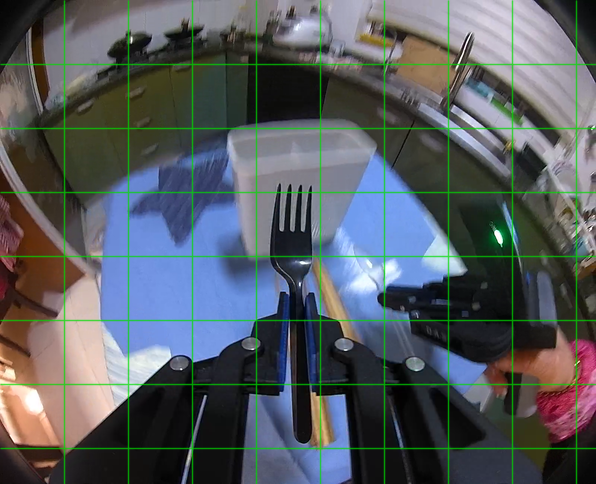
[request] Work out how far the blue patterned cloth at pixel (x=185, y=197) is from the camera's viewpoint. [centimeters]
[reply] 35.1 centimeters
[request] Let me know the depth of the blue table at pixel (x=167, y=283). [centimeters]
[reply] 26.8 centimeters
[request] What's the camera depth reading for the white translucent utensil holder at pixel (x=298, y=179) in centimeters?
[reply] 19.9 centimeters
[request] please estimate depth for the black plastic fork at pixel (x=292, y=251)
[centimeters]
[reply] 13.3 centimeters
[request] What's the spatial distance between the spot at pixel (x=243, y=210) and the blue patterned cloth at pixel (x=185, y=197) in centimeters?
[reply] 19.1 centimeters
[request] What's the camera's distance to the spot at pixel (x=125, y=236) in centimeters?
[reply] 29.5 centimeters
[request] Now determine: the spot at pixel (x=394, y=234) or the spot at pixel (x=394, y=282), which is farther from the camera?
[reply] The spot at pixel (x=394, y=234)
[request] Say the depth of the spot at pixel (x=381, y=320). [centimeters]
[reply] 27.7 centimeters
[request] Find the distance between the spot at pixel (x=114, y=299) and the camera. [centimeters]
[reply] 23.9 centimeters
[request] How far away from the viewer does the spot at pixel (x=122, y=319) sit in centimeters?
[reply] 22.8 centimeters
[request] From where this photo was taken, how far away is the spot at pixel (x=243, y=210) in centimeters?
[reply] 22.3 centimeters
